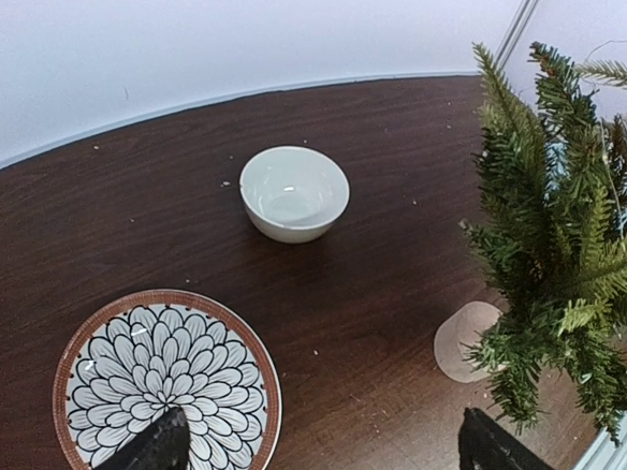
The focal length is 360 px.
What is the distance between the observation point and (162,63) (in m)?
0.471

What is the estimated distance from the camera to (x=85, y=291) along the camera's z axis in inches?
13.17

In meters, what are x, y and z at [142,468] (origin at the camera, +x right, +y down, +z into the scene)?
(-0.039, 0.052, 0.063)

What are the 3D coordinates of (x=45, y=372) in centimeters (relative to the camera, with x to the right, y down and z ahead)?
(-27.1, 13.6, 27.7)

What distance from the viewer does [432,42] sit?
67.4cm

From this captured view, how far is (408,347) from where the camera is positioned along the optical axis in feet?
1.183

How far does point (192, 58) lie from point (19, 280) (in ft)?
1.290

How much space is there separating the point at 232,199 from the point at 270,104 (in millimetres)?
206

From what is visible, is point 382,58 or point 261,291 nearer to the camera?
point 261,291

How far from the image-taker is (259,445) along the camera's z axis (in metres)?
0.262

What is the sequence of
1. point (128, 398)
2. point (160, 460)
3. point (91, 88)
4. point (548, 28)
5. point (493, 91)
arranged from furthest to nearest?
point (548, 28)
point (91, 88)
point (128, 398)
point (493, 91)
point (160, 460)

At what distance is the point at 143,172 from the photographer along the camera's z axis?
0.438 m

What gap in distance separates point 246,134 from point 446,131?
348 millimetres

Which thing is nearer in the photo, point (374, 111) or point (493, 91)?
point (493, 91)

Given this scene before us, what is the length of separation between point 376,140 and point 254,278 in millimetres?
300

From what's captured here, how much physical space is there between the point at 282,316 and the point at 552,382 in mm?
343

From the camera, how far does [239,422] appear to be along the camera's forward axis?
28.3cm

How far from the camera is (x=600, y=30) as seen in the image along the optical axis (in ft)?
1.783

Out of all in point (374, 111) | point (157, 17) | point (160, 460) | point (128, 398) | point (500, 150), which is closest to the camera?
point (160, 460)

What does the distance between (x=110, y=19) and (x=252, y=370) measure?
18.47 inches

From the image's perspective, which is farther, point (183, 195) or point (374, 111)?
point (374, 111)

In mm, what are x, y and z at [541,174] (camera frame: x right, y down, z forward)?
(141, -39, 192)

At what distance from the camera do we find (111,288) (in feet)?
1.126
